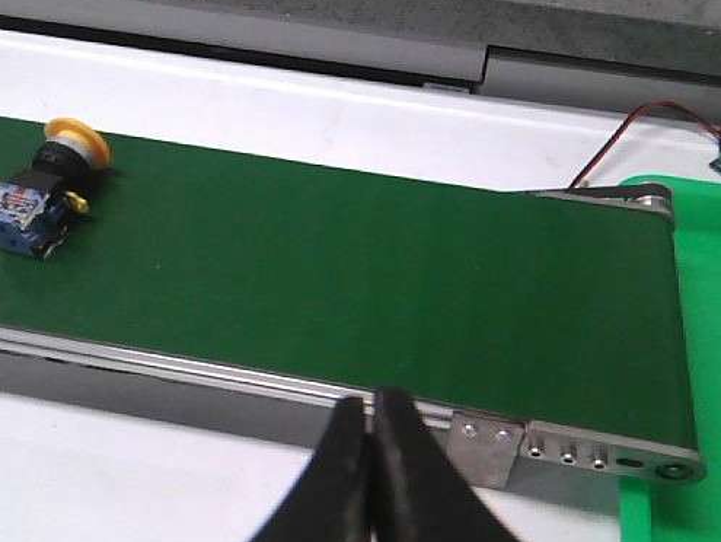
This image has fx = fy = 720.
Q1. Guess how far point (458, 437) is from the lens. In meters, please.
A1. 0.343 meters

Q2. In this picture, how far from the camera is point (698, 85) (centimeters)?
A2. 55.3 centimeters

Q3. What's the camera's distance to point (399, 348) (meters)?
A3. 0.353 meters

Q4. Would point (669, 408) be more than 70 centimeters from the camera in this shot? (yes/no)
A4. no

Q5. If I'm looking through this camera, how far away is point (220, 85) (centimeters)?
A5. 58.9 centimeters

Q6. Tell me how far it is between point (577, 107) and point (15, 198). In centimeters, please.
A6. 42.7 centimeters

